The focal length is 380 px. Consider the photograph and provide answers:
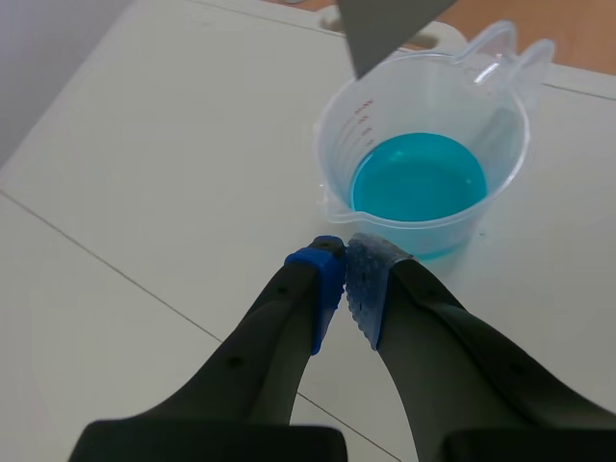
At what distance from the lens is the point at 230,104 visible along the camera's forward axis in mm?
327

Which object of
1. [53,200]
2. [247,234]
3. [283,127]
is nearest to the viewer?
[247,234]

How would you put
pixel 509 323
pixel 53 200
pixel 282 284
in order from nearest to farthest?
pixel 282 284
pixel 509 323
pixel 53 200

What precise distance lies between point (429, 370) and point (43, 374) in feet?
1.017

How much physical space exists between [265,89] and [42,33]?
0.341m

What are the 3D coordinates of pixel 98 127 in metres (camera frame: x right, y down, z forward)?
(-0.203, -0.106, 0.359)

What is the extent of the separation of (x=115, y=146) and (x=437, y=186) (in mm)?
286

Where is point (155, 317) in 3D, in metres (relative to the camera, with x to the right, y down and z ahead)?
(-0.113, 0.057, 0.274)

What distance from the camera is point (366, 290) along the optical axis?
117mm

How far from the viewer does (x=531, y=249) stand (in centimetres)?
22.4

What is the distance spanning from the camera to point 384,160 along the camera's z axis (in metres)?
0.246

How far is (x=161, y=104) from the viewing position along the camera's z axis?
13.73 inches

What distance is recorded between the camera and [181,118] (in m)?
0.336

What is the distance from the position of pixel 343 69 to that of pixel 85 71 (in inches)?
11.06

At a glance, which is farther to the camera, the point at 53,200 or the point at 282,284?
the point at 53,200

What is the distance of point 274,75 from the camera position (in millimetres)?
325

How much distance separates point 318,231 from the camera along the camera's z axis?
0.265 metres

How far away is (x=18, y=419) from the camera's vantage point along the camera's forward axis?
0.900 ft

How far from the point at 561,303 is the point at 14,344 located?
0.389 m

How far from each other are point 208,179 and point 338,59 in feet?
0.482

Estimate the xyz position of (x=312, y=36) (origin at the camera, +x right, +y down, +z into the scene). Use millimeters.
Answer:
(1, -178, 330)

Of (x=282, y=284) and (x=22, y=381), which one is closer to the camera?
(x=282, y=284)
